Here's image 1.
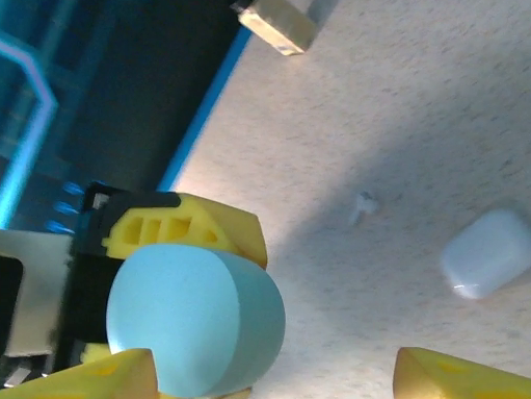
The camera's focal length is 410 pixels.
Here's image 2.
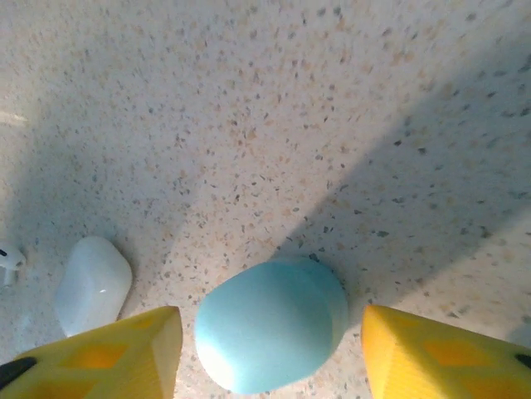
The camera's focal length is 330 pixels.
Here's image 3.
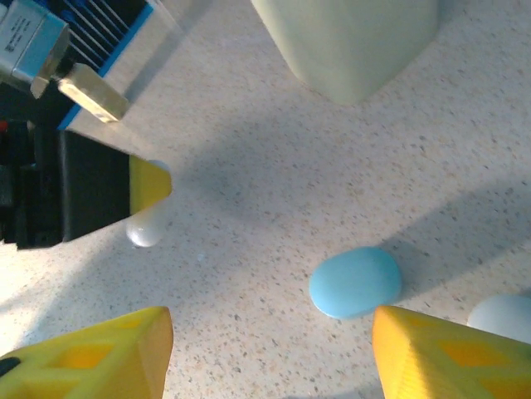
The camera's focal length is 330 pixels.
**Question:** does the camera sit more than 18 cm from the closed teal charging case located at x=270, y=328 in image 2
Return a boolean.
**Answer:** false

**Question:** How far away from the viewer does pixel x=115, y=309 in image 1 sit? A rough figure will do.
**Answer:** 13 cm

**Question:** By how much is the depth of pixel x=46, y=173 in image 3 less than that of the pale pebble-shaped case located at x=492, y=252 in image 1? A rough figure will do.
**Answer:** 9 cm

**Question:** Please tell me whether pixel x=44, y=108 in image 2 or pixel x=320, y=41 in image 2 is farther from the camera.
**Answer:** pixel x=44, y=108 in image 2

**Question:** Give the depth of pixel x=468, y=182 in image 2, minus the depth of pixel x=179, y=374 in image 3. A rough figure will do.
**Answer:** -16 cm

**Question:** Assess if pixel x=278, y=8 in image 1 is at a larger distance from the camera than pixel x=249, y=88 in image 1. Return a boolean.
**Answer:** false

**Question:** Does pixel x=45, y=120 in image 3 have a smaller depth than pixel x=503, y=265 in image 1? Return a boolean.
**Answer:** false

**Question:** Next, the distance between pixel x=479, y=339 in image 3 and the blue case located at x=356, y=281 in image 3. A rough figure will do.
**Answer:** 14 cm

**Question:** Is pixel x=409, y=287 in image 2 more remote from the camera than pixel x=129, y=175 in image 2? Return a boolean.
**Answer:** false

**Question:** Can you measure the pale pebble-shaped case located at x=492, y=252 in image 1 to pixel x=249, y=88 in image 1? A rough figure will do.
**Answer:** 42 cm

